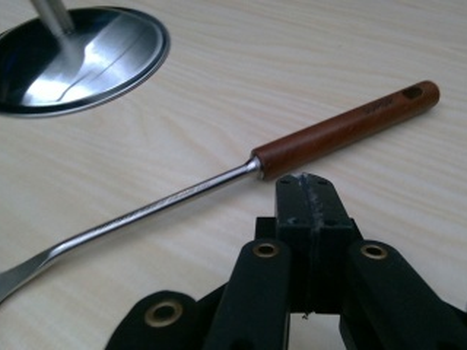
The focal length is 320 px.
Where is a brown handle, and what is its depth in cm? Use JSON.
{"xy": [311, 142], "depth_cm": 16.8}
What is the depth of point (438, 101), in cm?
20.5
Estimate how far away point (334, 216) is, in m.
0.08
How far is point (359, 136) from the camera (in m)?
0.18
